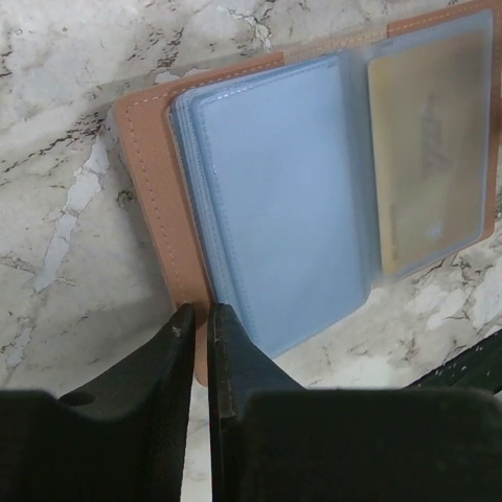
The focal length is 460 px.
(1) Please check if the fingers are aligned to the gold card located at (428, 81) within 3.7 cm. Write 1 for yes and 0 for no.
Solution: 0
(2) How much more must the gripper move forward for its fingers to be level with the gold card? Roughly is fine.
Solution: That'd be 7 cm.
